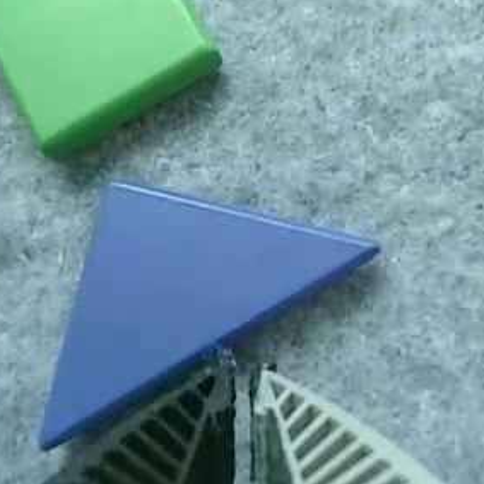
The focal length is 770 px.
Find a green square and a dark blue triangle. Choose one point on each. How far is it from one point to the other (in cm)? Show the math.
Green square: at (88, 17), depth ≈ 13.4 cm
Dark blue triangle: at (183, 293), depth ≈ 12.7 cm
Gap in the image plane ≈ 5.1 cm
Depth gap = 13.4 - 12.7 = 0.7 cm
Straight-line distance = √(gap in the image plane² + depth gap²) = √(5.1² + 0.7²) = 5.1 cm
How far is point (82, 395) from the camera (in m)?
0.13
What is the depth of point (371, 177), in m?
0.14
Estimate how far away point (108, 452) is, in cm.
10.3
